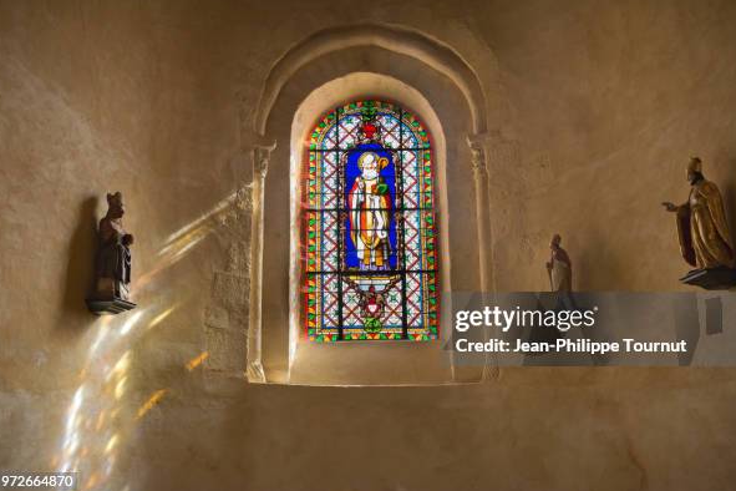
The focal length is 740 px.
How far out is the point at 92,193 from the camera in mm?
4999

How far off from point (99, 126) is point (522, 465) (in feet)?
12.8

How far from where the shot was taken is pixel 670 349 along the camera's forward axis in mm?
4923

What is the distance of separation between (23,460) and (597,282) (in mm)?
4108

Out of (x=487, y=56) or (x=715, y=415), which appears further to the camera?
(x=487, y=56)

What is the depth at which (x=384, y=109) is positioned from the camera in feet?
24.7

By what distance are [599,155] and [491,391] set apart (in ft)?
6.70

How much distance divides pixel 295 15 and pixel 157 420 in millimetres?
3784

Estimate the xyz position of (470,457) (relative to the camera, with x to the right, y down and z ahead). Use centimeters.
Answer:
(77, 160, 560)

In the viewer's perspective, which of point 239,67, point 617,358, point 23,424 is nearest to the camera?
point 23,424

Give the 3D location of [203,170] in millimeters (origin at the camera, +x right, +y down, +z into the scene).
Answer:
(-1406, -645, 6371)

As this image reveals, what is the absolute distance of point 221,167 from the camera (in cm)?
644

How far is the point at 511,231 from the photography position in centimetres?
628

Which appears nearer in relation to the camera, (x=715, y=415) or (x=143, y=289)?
(x=715, y=415)

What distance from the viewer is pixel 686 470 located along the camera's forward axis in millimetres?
4690

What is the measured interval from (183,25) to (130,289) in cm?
249

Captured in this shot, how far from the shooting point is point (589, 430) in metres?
5.50

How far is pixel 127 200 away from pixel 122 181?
151mm

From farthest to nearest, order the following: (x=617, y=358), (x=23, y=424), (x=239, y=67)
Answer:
1. (x=239, y=67)
2. (x=617, y=358)
3. (x=23, y=424)

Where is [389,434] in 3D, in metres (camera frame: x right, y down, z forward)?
(0.16, 1.44, 5.69)

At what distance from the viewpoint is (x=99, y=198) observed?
5.07 metres

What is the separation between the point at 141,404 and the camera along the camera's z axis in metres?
5.61

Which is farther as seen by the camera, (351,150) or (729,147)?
(351,150)
